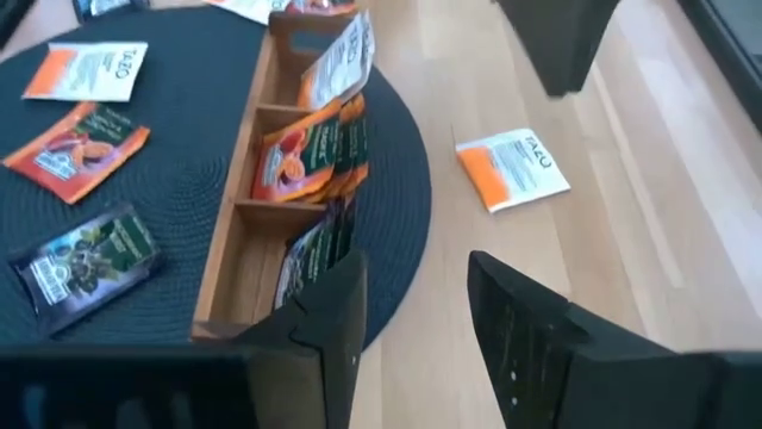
**What left-right shift would put the TCP in line with the orange tea sachet @ (298, 156)?
a) left 2.6 inches
b) right 2.6 inches**
a) left 2.6 inches

**What left-right shift would put the TCP in line with the red Ahmad Tea sachet @ (69, 159)?
a) right 9.4 inches
b) left 9.4 inches**
b) left 9.4 inches

**How far to go forward till I'm level with the orange tea sachet @ (298, 156)?
a) 5.9 inches
b) 2.9 inches**
a) 5.9 inches

